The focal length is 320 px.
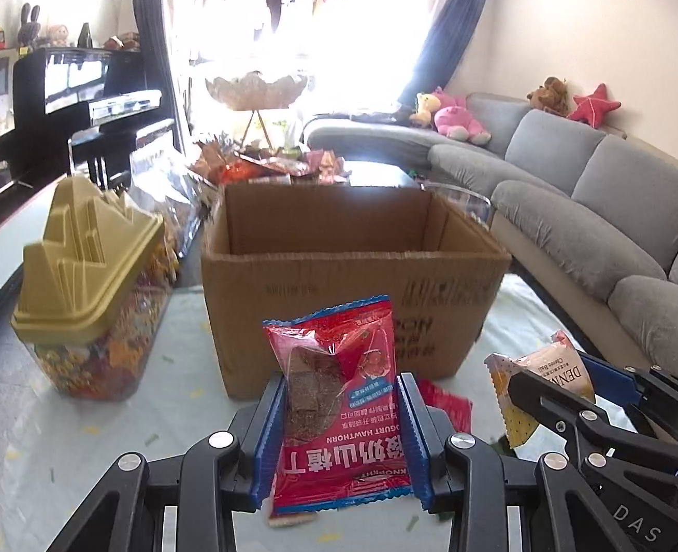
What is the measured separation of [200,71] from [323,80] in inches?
62.80

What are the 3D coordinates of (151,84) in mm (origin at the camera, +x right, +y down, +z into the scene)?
(-1490, -1569, 1888)

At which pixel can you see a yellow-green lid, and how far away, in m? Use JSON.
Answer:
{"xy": [86, 269], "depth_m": 0.204}

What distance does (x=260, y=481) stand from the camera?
0.213 ft

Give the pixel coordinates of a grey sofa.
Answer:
[630, 217]

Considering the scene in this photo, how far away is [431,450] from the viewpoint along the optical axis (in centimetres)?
7.1

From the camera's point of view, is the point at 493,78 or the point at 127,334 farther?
the point at 493,78

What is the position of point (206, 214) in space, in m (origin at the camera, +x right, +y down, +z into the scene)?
(-0.267, -0.128, 0.601)

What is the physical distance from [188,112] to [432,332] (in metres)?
4.025

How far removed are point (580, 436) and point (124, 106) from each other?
2.106 meters

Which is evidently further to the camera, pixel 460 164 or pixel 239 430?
pixel 460 164

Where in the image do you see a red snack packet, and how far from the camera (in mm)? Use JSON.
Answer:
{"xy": [337, 404], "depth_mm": 105}

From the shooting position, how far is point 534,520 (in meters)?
0.049

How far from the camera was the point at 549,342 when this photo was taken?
14.58 inches

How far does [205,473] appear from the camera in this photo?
0.192 ft

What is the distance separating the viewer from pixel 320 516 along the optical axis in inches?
7.29

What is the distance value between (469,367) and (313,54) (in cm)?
418.2

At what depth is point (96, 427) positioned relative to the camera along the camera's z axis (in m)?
0.208

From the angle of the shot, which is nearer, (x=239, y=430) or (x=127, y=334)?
(x=239, y=430)

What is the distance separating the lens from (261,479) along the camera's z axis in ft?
0.219
